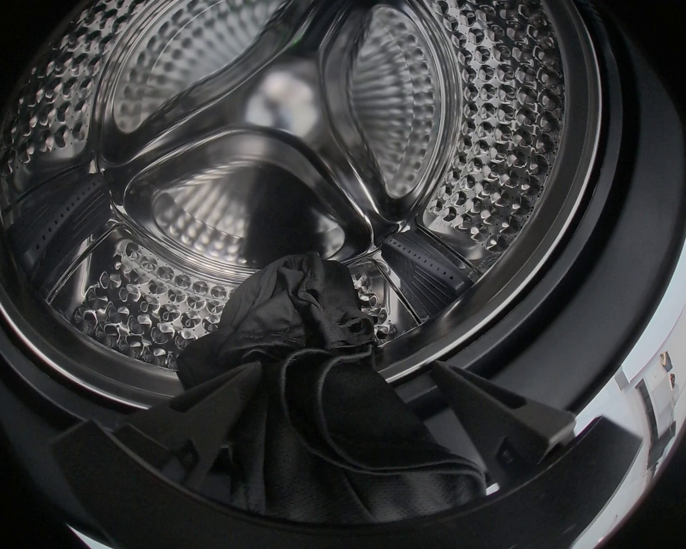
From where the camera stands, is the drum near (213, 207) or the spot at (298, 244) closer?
drum near (213, 207)

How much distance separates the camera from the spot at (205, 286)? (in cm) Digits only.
23.5

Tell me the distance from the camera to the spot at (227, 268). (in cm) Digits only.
27.0

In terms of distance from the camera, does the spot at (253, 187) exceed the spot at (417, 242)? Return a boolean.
false

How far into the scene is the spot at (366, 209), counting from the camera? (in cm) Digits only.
28.2

